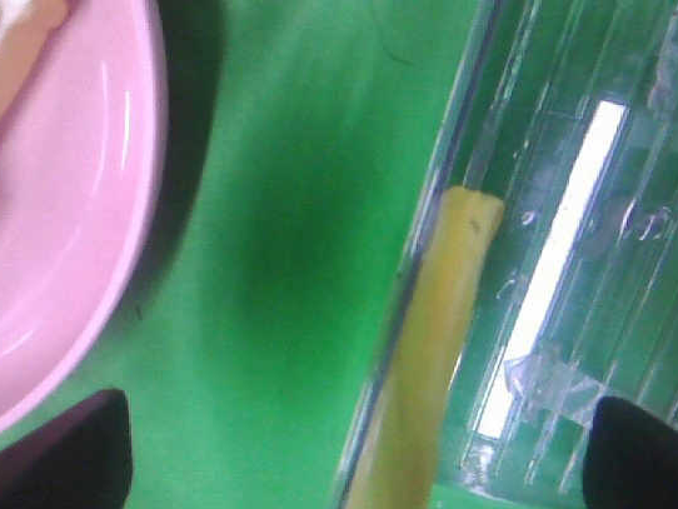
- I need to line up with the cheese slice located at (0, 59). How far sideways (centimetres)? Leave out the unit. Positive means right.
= -8.2
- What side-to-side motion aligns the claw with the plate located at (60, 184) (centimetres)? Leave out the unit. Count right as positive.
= -8.0
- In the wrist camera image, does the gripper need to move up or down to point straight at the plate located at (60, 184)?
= up
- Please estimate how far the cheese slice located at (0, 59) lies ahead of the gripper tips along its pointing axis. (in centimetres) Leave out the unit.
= 5.4
